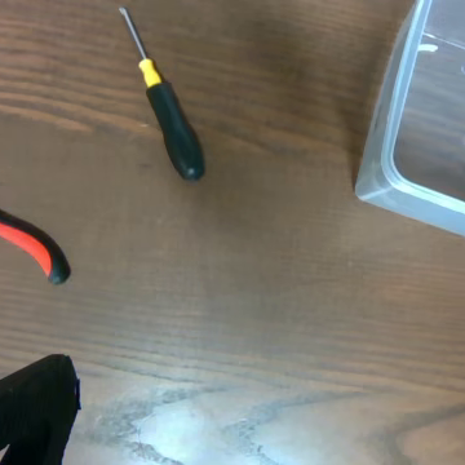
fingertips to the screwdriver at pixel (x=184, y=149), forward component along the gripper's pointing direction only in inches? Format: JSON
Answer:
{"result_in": 9.4}
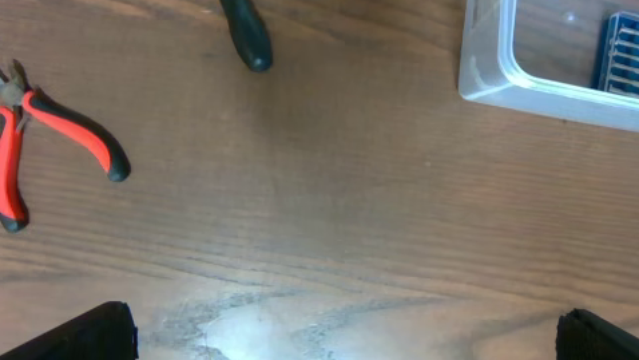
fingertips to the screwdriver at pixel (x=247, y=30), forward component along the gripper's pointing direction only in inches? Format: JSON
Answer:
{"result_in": 9.5}
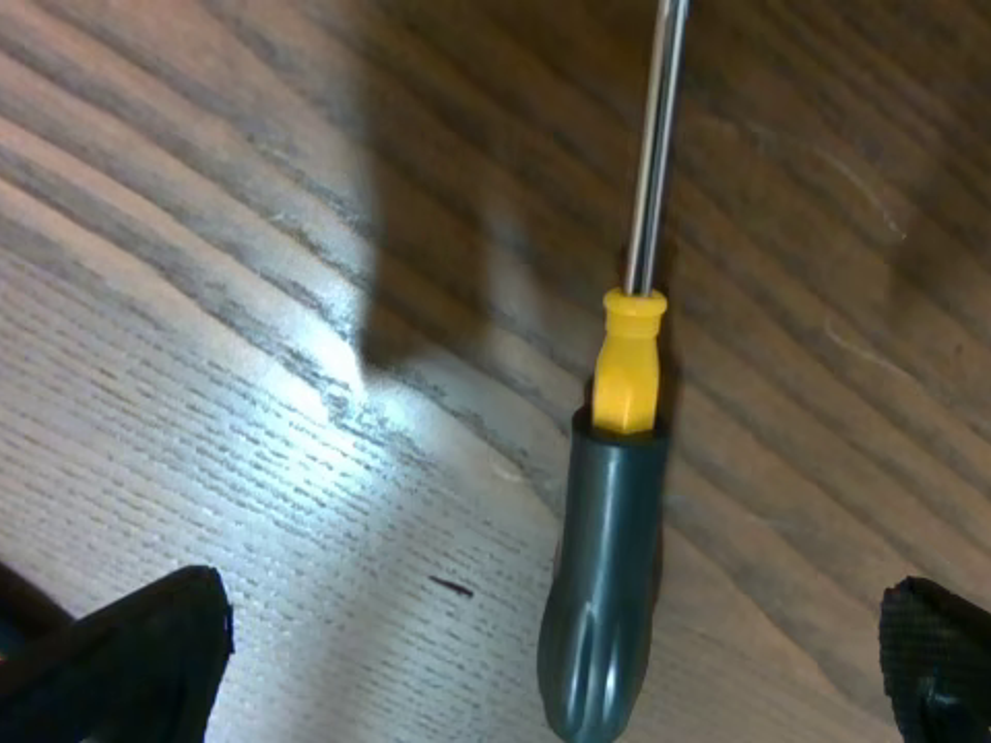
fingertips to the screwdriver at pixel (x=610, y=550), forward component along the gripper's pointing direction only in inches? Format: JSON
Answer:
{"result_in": 1.2}
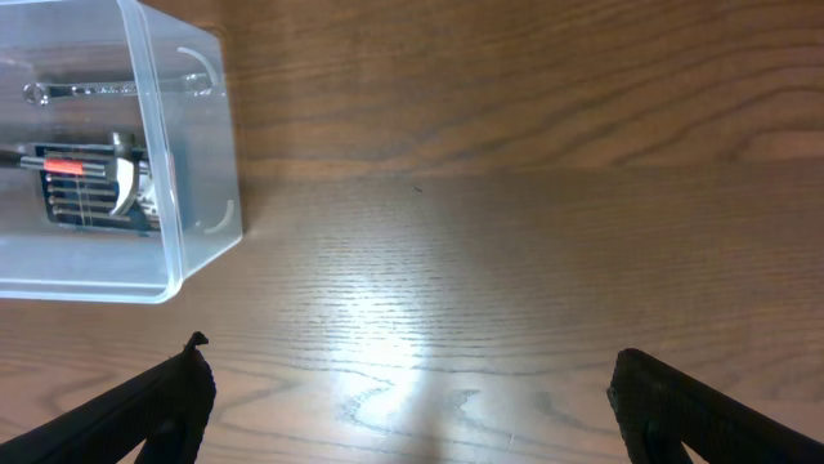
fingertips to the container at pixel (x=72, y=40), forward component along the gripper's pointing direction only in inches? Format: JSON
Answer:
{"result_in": 11.3}
